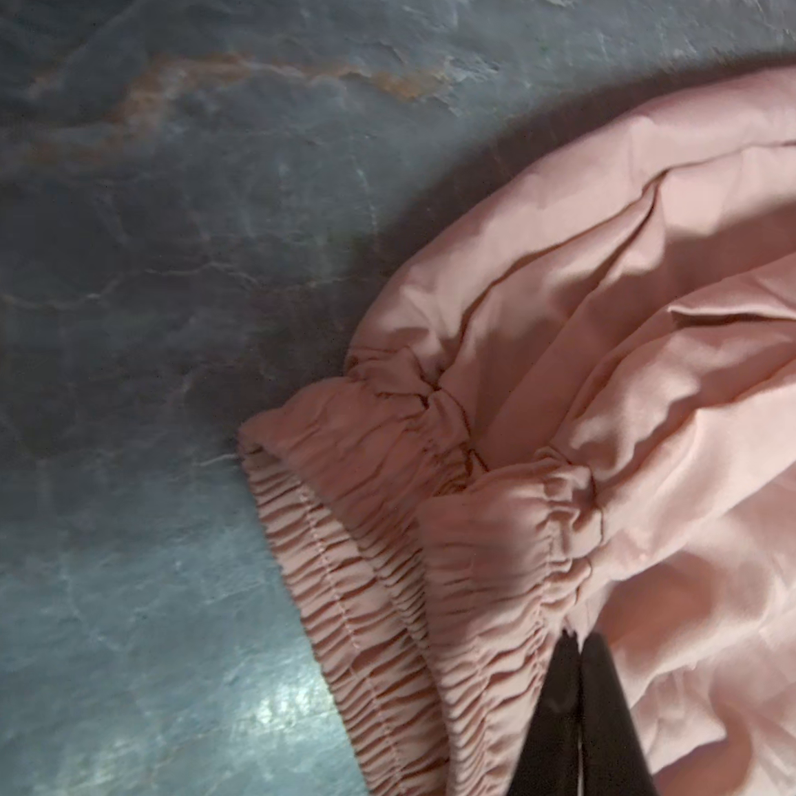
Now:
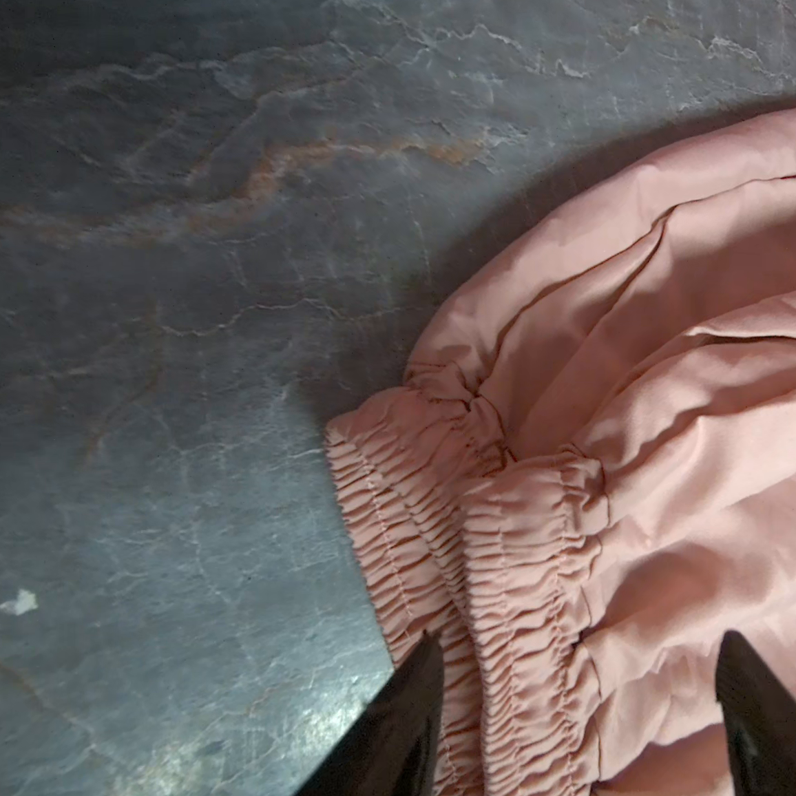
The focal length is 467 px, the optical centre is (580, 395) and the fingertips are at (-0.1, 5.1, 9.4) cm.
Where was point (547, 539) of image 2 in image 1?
[530, 567]
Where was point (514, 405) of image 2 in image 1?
[482, 400]
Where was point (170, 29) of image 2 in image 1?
out of view
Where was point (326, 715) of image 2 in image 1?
[252, 773]
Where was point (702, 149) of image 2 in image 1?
[700, 102]
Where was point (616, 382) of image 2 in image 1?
[594, 369]
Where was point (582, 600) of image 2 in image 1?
[565, 628]
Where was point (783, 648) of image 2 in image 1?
[770, 653]
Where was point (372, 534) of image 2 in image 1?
[307, 557]
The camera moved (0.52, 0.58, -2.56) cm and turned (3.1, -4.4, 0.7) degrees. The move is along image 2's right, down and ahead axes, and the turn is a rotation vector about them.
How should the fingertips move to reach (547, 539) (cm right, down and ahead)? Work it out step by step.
In image 1: (530, 567)
Lens distortion: small
With the camera's turn undone = (530, 567) rotated by (-3.1, 4.4, -0.7) degrees = (568, 596)
Shift in y = 596 − 539 = 57 px
Pixels from centre = 596 − 395 = 201 px
Depth = (focal length × move down − pixels from centre × move ahead) ÷ shift = (467 × 0.58 − 201 × (-2.56)) ÷ 57 = (270.86 − (-514.56)) ÷ 57 = 785.42 ÷ 57 = 13.8 cm
Right of the camera ≈ -1.0 cm
Down from the camera ≈ 4.0 cm
From the fingertips = (right, down, depth) − fingertips = (-1.0, 4.0, 13.8) − (-0.1, 5.1, 9.4) = (-0.9, -1.1, 4.4) cm
If I closed now, would that point be between the fingertips? no
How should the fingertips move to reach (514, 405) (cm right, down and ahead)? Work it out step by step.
In image 1: (482, 400)
Lens distortion: small
With the camera's turn undone = (482, 400) rotated by (-3.1, 4.4, -0.7) degrees = (519, 426)
Shift in y = 426 − 405 = 21 px
Pixels from centre = 426 − 395 = 31 px
Depth = (focal length × move down − pixels from centre × move ahead) ÷ shift = (467 × 0.58 − 31 × (-2.56)) ÷ 21 = (270.86 − (-79.36)) ÷ 21 = 350.22 ÷ 21 = 16.7 cm
Right of the camera = (x − centre x) × depth ÷ focal length = (514 − 580) × 16.7 ÷ 467 = -2.4 cm
Down from the camera = (y − centre y) × depth ÷ focal length = (405 − 395) × 16.7 ÷ 467 = 0.4 cm
From the fingertips = (right, down, depth) − fingertips = (-2.4, 0.4, 16.7) − (-0.1, 5.1, 9.4) = (-2.3, -4.7, 7.3) cm
If I closed now, would that point be between the fingertips? no
